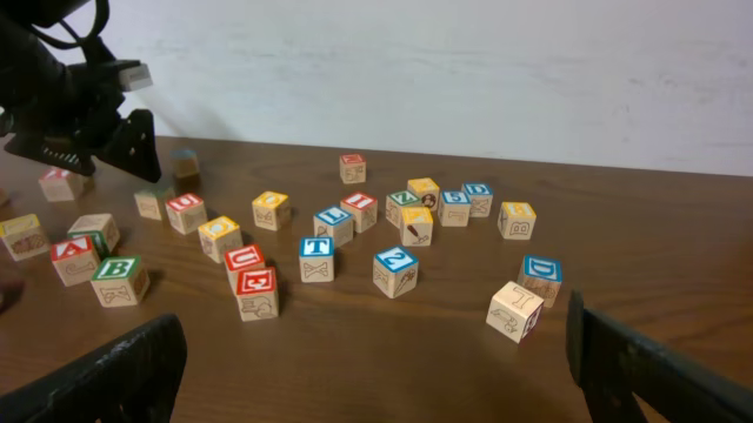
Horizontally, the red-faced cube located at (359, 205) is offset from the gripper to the left.
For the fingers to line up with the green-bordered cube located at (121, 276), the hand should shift 20.6 centimeters left.
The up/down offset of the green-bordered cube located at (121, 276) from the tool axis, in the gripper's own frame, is 10.7 centimeters down.
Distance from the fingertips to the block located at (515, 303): 23.6 centimeters.
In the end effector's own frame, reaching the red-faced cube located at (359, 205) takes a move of 1.7 centimeters left, 9.6 centimeters down and 30.8 centimeters forward.
